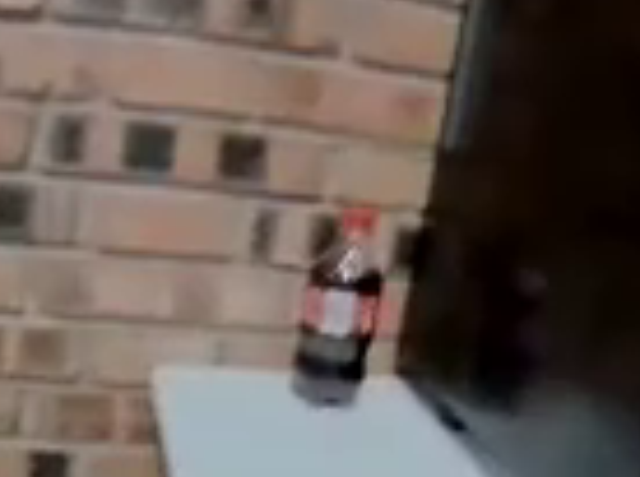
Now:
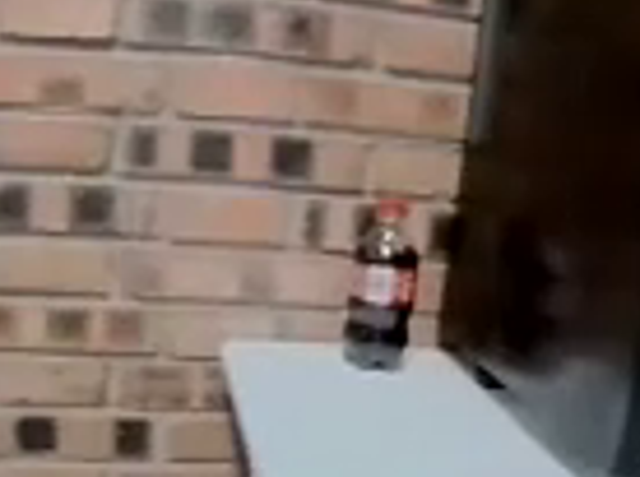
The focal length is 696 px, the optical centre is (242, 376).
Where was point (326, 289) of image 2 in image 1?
[274, 309]
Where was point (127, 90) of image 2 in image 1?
[52, 70]
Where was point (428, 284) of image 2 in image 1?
[390, 307]
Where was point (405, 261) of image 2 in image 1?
[369, 285]
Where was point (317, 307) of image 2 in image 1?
[262, 330]
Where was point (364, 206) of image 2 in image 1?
[322, 215]
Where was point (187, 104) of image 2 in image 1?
[123, 90]
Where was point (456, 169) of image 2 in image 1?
[427, 176]
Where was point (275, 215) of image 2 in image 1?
[220, 223]
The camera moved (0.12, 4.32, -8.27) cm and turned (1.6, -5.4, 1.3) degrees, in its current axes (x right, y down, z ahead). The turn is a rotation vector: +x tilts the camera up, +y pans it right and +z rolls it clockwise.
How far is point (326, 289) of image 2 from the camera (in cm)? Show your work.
In image 1: (274, 309)
Lens distortion: small
Corrected for the turn = (274, 309) rotated by (-1.6, 5.4, -1.3) degrees = (339, 327)
Shift in y = 327 − 289 = 38 px
Pixels from centre = 327 − 376 = -49 px
Depth = (focal length × move down − pixels from centre × move ahead) / shift = (696 × 4.32 − (-49) × (-8.27)) / 38 = (3006.72 − 405.23) / 38 = 2601.49 / 38 = 68.5 cm
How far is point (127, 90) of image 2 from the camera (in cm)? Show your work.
In image 1: (52, 70)
Lens distortion: too large to triangulate
Depth by eye ≈ 60.0 cm
